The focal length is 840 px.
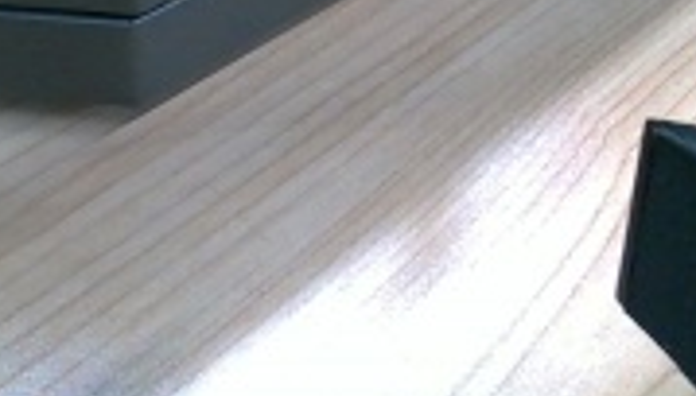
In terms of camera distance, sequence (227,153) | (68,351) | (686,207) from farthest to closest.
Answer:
1. (227,153)
2. (68,351)
3. (686,207)

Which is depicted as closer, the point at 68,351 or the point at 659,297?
the point at 659,297

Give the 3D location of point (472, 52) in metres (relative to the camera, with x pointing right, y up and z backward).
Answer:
(0.023, 0.028, -0.165)

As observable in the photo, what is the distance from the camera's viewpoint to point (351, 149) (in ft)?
0.478

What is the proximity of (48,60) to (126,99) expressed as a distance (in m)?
0.014

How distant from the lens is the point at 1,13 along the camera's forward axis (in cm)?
11.6

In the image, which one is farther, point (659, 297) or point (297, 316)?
point (297, 316)

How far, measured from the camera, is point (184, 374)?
0.382 ft

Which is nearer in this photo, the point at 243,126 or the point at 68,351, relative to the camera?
the point at 68,351

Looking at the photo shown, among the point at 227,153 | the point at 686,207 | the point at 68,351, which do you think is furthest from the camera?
the point at 227,153

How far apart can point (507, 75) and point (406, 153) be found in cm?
2.9

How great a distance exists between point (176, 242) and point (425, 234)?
0.127 ft

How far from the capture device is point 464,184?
0.144 meters

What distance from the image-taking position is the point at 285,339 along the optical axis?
4.80 inches

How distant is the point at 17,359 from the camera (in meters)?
0.114

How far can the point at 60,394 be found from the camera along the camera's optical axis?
0.112 meters

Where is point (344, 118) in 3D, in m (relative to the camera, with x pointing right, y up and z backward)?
(-0.001, 0.014, -0.150)

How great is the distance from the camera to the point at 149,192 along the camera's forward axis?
0.135 metres

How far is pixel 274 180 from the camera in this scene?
140 millimetres

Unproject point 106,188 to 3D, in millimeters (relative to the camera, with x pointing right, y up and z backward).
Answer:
(-39, 1, -134)

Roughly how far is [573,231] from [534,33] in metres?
0.048

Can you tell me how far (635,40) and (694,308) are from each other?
0.318ft

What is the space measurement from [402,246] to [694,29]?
8.4 centimetres
